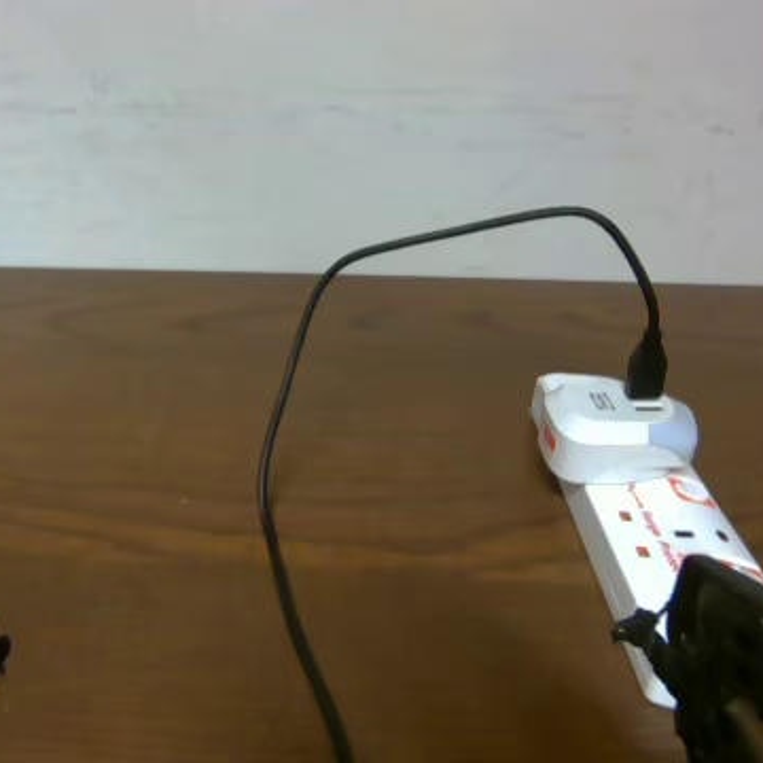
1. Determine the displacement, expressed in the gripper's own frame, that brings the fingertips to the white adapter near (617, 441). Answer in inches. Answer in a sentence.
It's 5.7 inches to the right, 3.5 inches down and 8.2 inches forward in the gripper's frame.
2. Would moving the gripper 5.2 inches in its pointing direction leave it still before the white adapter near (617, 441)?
Yes.
